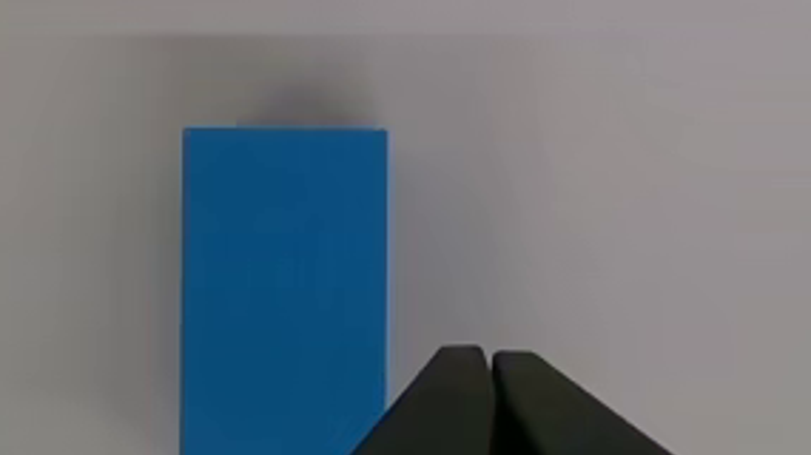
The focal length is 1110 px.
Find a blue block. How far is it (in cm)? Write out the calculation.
Location: (280, 203)
Opposite edges: (184, 334), (386, 336)
Apparent size = √((386 - 184)² + (336 - 334)²) = 202 px
Real size ≈ 3.9 cm
Depth = focal length × real size / apparent size = 1110 × 3.9 / 202 = 21.4 cm
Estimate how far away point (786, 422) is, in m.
0.250
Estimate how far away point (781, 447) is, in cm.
25.0
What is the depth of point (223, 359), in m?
0.211
